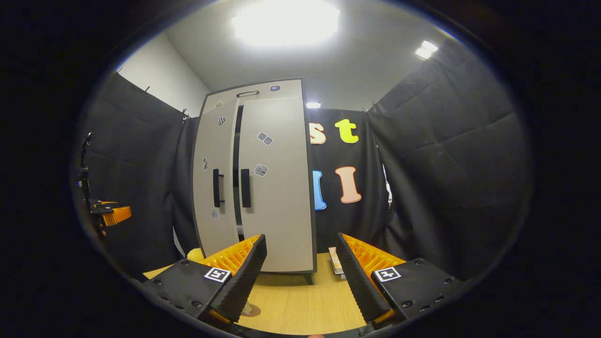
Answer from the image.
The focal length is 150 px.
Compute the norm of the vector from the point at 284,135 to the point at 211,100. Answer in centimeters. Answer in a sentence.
In the real scene, the point at 284,135 and the point at 211,100 are separated by 52.4 cm, point to point.
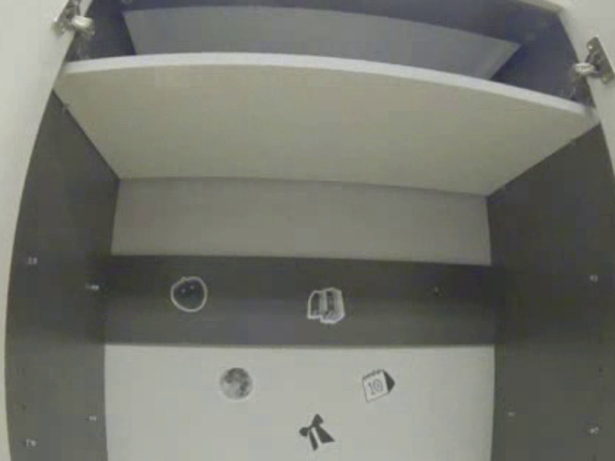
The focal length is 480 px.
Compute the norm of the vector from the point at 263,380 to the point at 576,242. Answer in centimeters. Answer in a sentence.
In the real scene, the point at 263,380 and the point at 576,242 are separated by 39.8 cm, point to point.
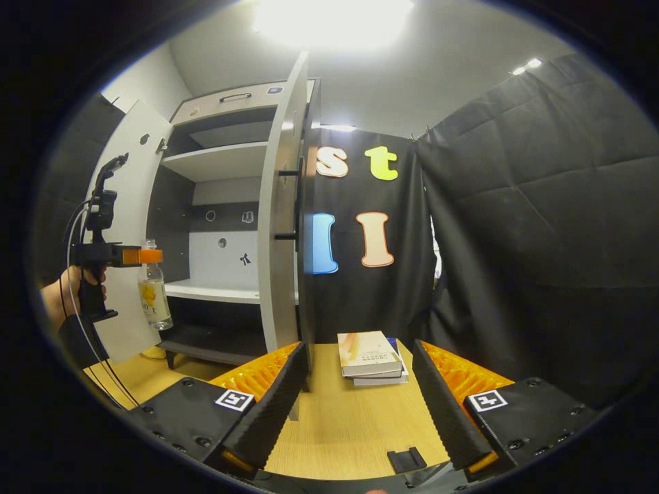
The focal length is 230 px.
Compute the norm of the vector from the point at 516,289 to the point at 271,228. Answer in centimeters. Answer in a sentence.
In the real scene, the point at 516,289 and the point at 271,228 are separated by 79.2 cm, point to point.
